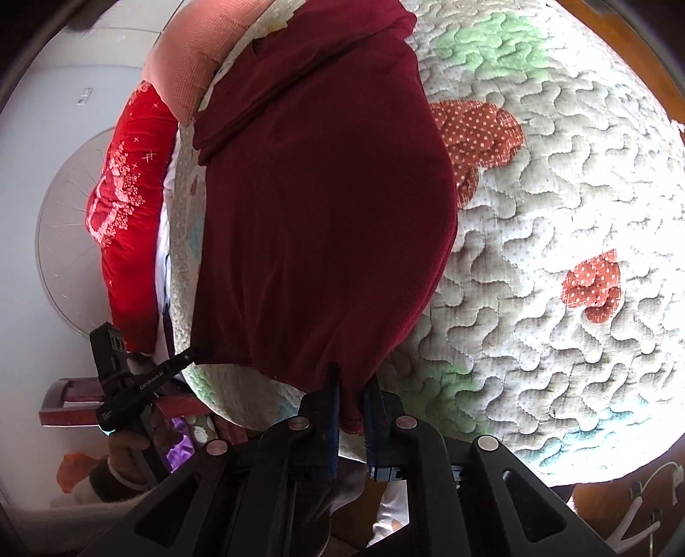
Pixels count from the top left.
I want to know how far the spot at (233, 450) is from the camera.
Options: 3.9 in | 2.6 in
2.6 in
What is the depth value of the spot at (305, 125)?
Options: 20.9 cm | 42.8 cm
20.9 cm
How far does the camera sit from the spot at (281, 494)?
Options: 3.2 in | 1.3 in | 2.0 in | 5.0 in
2.0 in
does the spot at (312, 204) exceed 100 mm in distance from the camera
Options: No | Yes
Yes
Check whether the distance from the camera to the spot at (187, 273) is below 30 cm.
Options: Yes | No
No
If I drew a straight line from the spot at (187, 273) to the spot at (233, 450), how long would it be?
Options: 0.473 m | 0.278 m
0.473 m
